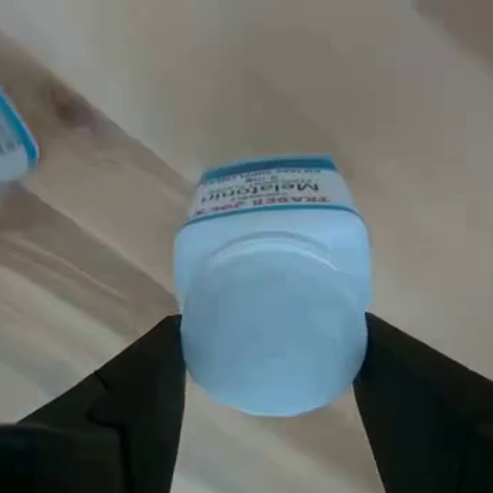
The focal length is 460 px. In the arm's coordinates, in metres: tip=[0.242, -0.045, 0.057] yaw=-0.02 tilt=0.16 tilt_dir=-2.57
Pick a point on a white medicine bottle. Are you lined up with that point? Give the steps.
White medicine bottle: at (273, 317)
Spot straight below the gripper: (264, 337)
Offset right in the picture ≈ 0.002 m
Offset up in the picture ≈ 0.016 m
Picture right, in the arm's axes = (cos(yaw), sin(yaw)) = (cos(-0.02), sin(-0.02)) = (1.000, -0.020)
Picture up, in the arm's axes = (-sin(yaw), cos(yaw)) = (0.020, 1.000)
Move = offset right × picture right + offset up × picture up = 0.002 × (1.000, -0.020) + 0.016 × (0.020, 1.000) = (0.002, 0.016) m
New position = tip + move = (0.242, -0.045) + (0.002, 0.016) = (0.244, -0.029) m
Distance to move = √(0.002² + 0.016²) = 0.016 m
Lined up (within 0.02 m)? 0.016 < 0.02, so yes
